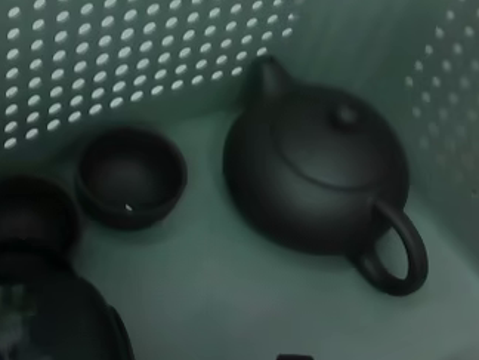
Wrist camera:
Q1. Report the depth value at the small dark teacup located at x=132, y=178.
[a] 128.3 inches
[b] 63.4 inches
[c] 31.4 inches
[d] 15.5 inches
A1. d

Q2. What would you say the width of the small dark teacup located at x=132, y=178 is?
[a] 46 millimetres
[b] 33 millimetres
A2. a

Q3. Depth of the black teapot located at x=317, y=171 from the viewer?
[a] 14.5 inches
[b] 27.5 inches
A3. a

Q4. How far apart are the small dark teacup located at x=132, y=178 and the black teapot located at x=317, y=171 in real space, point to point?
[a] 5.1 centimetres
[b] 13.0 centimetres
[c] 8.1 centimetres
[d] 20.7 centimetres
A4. c

